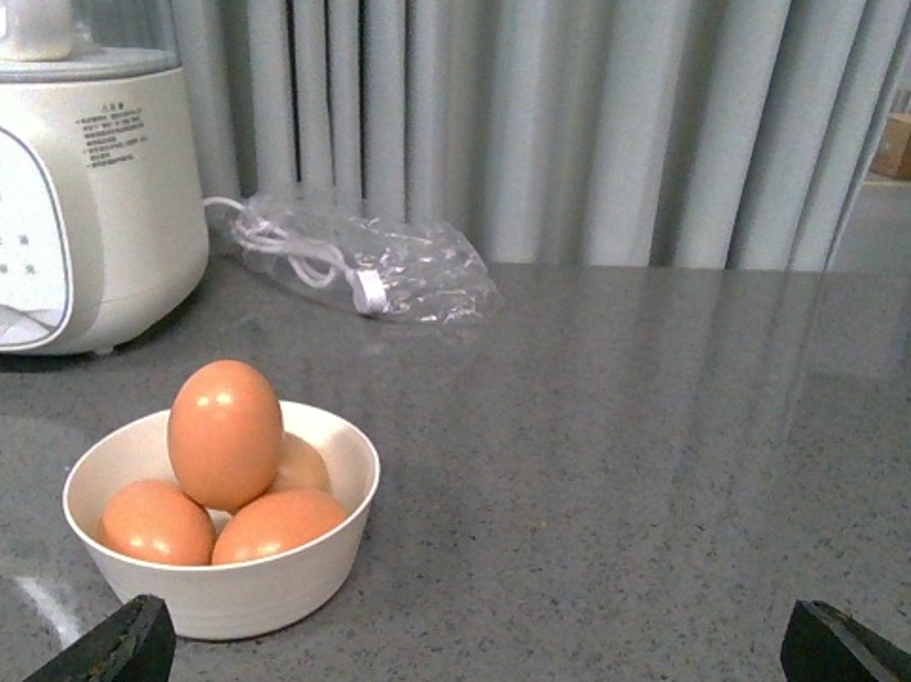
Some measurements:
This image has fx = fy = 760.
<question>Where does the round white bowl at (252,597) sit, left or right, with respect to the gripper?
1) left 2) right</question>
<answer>1</answer>
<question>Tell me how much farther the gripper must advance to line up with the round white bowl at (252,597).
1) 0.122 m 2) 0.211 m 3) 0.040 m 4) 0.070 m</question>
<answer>1</answer>
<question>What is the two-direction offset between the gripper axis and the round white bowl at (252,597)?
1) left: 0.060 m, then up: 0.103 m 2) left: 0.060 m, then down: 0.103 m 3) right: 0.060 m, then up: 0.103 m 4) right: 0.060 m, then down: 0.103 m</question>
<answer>2</answer>
